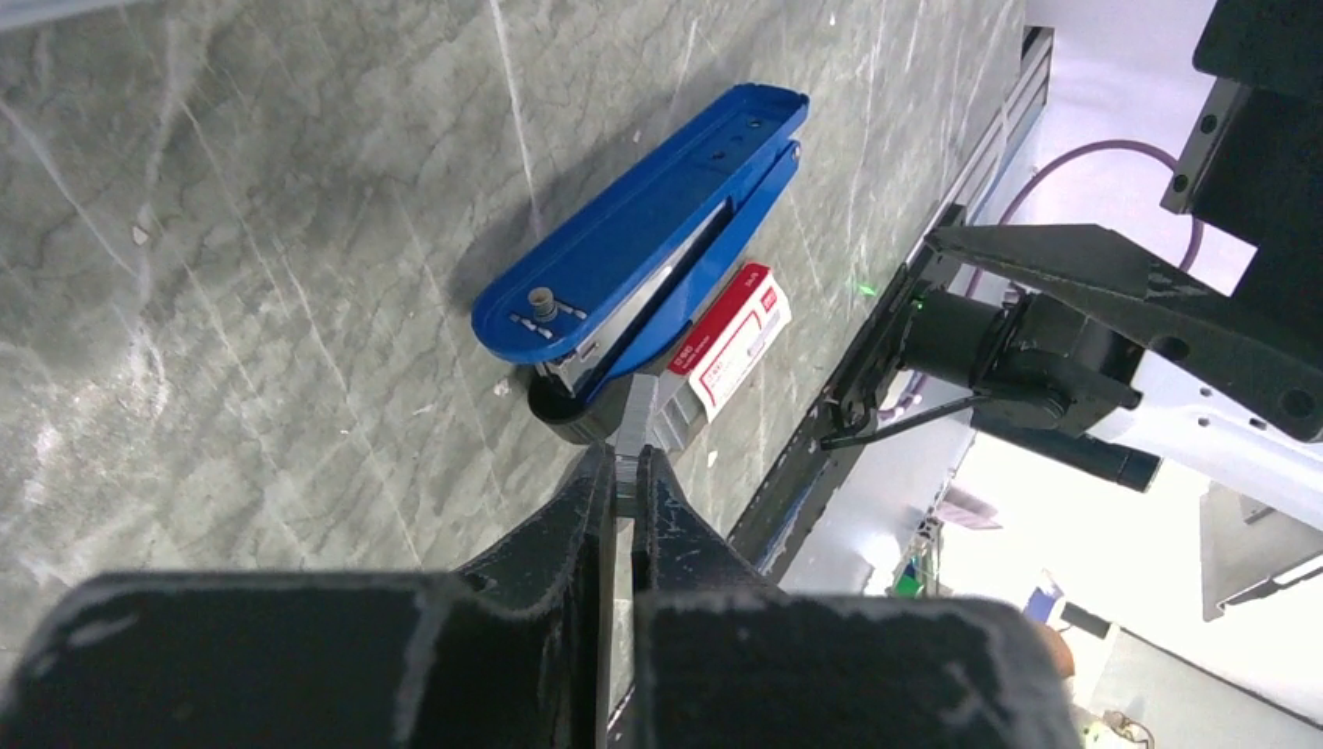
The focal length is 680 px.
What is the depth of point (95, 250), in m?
0.13
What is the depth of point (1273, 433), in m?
0.38
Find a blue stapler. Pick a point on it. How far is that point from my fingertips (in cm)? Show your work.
Where the fingertips would meet: pixel (632, 458), depth ≈ 14.9 cm
Blue stapler: pixel (581, 315), depth ≈ 19.3 cm
Ahead = object depth − fingertip depth = 19.3 − 14.9 = 4.4 cm
Right of the fingertips ≈ -1.6 cm
Down from the fingertips ≈ -3.5 cm
Total distance = √(ahead² + right² + down²) = √(4.4² + (-1.6)² + (-3.5)²) = 5.8 cm
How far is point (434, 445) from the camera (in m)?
0.21
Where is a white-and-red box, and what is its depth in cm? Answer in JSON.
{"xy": [746, 319], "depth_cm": 30.1}
